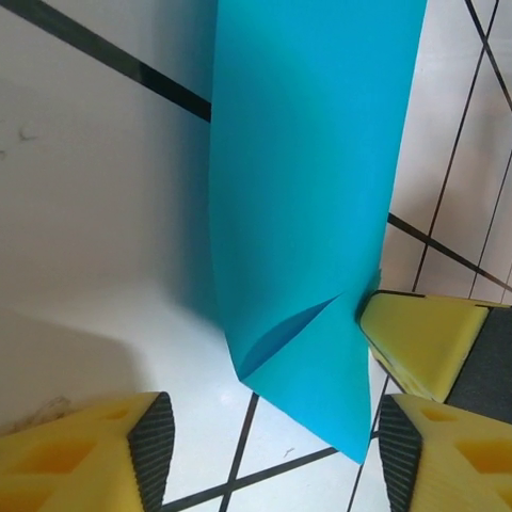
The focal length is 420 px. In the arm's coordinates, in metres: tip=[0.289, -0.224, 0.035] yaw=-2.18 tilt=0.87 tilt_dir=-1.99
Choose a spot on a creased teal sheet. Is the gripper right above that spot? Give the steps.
Creased teal sheet: pixel (313, 77)
Where the gripper would land: (201, 369)
Gap right in the picture ~ 0.036 m
Gap up in the picture ~ 0.072 m
Picture right, in the arm's axes = (cos(yaw), sin(yaw)) = (cos(-2.18), sin(-2.18)) = (-0.572, -0.820)
Picture up, in the arm's axes = (-sin(yaw), cos(yaw)) = (0.820, -0.572)
Move = gap right * picture right + gap up * picture up = 0.036 * (-0.572, -0.820) + 0.072 * (0.820, -0.572) = (0.038, -0.071) m
New position = tip + move = (0.289, -0.224) + (0.038, -0.071) = (0.327, -0.295) m
Distance to move = sqrt(0.038**2 + (-0.071)**2) = 0.081 m
Lined up (within 0.02 m)? 0.081 >= 0.02, so no
